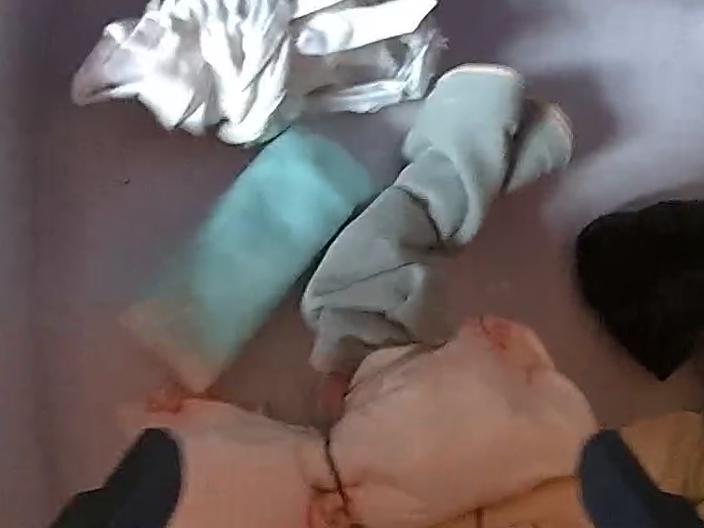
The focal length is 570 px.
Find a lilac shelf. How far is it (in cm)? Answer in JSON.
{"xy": [40, 186], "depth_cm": 21.9}
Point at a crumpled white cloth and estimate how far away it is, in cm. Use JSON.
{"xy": [254, 56], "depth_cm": 19.6}
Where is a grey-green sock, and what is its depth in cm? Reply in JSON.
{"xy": [440, 204], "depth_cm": 22.7}
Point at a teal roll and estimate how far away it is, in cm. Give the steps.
Position in the image: (263, 251)
Edge pixels: (161, 361), (341, 146)
Size in pixels = √((341 − 161)² + (361 − 146)²) = 280 px
True size ≈ 11.4 cm
Distance = focal length × true size ÷ size in pixels = 570 × 11.4 ÷ 280 = 23.2 cm
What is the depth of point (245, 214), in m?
0.223
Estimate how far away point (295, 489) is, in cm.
17.7
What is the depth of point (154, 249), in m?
0.223
